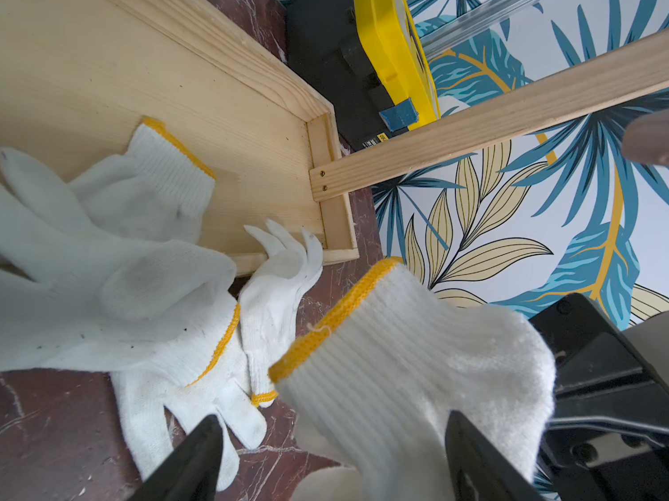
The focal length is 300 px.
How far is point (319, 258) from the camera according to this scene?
35.8 centimetres

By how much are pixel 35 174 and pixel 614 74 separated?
1.561 feet

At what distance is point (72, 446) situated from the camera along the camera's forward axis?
0.179m

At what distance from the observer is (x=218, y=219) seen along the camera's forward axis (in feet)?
0.994

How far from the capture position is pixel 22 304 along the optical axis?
0.424 ft

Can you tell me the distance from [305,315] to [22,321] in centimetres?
30.2

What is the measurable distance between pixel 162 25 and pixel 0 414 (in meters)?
0.300

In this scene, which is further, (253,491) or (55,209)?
(253,491)

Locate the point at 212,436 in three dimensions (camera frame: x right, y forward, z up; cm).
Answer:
(-3.6, 8.6, -5.1)

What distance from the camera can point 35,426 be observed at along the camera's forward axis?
0.550ft

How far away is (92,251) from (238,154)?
0.215 m

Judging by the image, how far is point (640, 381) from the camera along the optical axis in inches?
5.51

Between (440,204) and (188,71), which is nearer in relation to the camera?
(188,71)

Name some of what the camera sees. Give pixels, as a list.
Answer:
- yellow-trimmed cuff (337, 319)

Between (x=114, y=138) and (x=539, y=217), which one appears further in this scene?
(x=539, y=217)

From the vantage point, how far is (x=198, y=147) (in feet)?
0.975

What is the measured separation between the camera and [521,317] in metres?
0.119

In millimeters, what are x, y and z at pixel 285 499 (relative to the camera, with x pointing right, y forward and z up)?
(-52, 317, -252)
